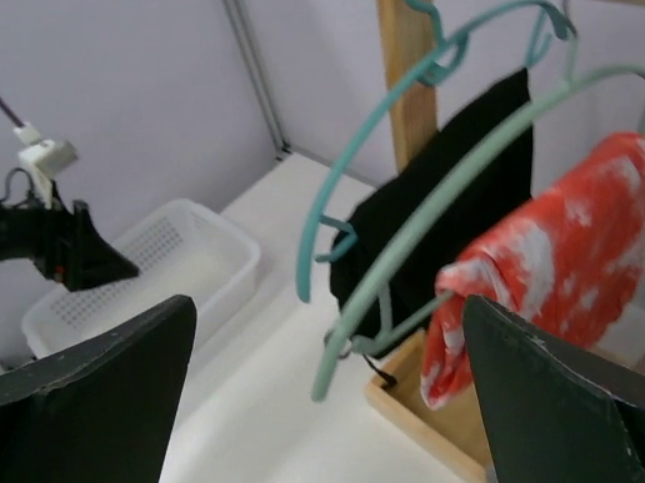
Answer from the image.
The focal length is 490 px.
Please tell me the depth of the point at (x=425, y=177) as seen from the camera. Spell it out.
Forty-two centimetres
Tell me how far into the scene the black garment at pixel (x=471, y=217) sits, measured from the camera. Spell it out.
Forty-three centimetres
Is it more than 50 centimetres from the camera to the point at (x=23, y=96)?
Yes
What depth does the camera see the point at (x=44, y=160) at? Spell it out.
Fifty-two centimetres
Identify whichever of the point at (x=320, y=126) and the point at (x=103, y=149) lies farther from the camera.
The point at (x=320, y=126)
